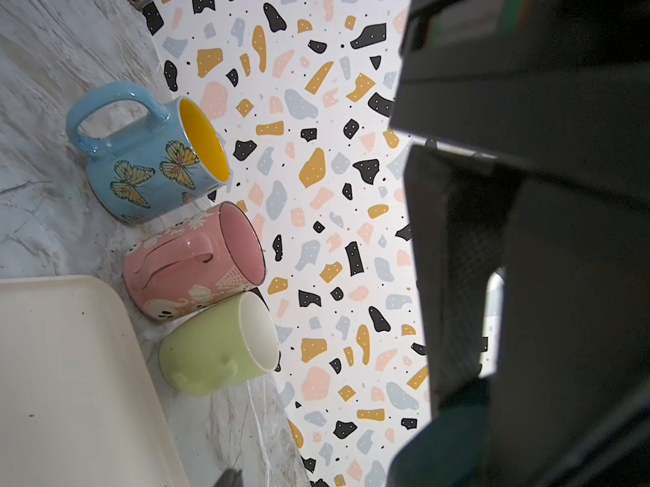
For the cream plastic tray at (x=21, y=486) to get to the blue butterfly mug at (x=157, y=164), it must be dragged across the image to the right.
For the teal handle at (x=116, y=92) and the green mug at (x=221, y=348), the object closer to the fingertips of the gripper is the green mug.
The way the cream plastic tray at (x=21, y=486) must go, vertically in the frame, to land at the green mug at (x=221, y=348) is up.
In this shot, the vertical image direction of the blue butterfly mug at (x=157, y=164) with respect to the green mug at (x=221, y=348) is up.
Against the green mug at (x=221, y=348), in depth from the camera, the cream plastic tray at (x=21, y=486) is closer.
With the blue butterfly mug at (x=157, y=164) as reference, camera depth of the cream plastic tray at (x=21, y=486): closer.
